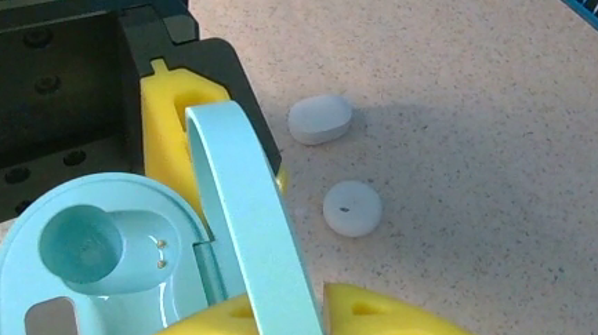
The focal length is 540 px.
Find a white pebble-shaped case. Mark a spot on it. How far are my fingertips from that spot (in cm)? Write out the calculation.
Where the fingertips would meet: at (311, 313), depth ≈ 9.3 cm
White pebble-shaped case: at (319, 117), depth ≈ 49.5 cm
Forward = object depth − fingertip depth = 49.5 − 9.3 = 40.2 cm
Right of the fingertips ≈ 1.4 cm
Down from the fingertips ≈ -3.0 cm
Total distance = √(forward² + right² + down²) = √(40.2² + 1.4² + (-3.0)²) = 40.3 cm
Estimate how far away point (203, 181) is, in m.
0.105
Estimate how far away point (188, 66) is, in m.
0.133
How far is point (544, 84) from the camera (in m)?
0.566
